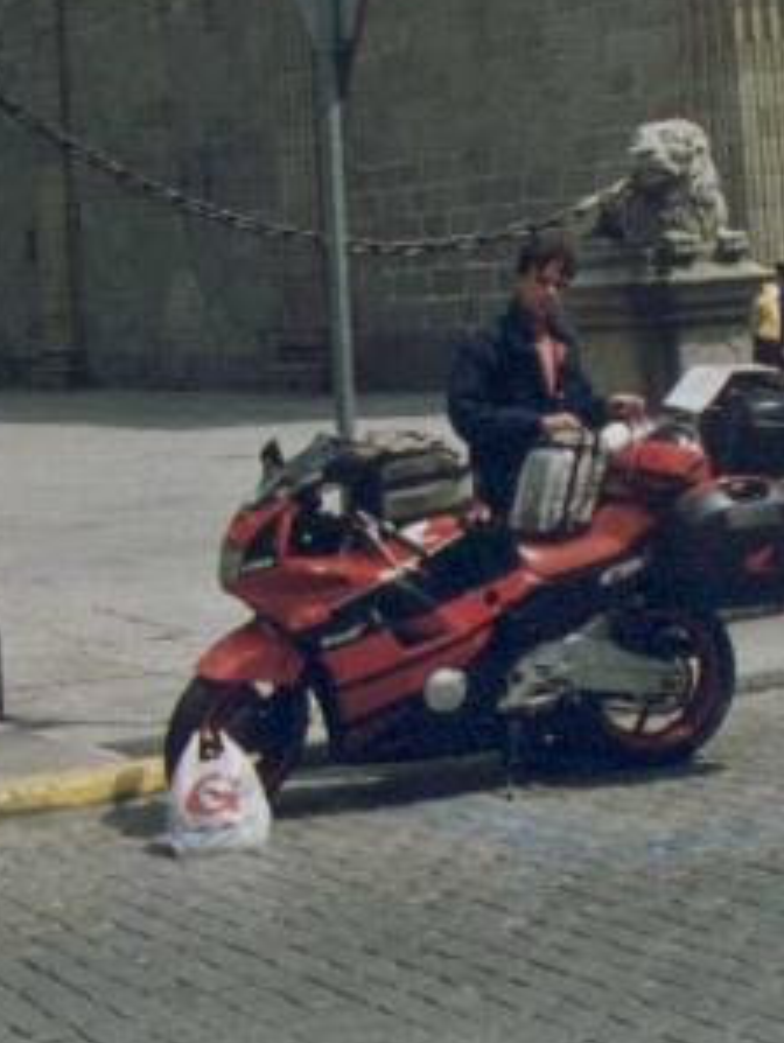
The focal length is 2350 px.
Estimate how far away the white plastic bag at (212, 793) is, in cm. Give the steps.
Opposite edges: (207, 732), (206, 853)
Actual size ≈ 33.0 cm
Size in pixels = √((207 - 206)² + (853 - 732)²) = 121 px
Depth = focal length · actual size / size in pixels = 2350 · 33.0 / 121 = 640.9 cm
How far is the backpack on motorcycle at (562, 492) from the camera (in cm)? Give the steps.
Opposite edges: (556, 442), (556, 537)
Actual size ≈ 29.4 cm
Size in pixels = 537 - 442 = 95 px
Depth = focal length · actual size / size in pixels = 2350 · 29.4 / 95 = 727.3 cm
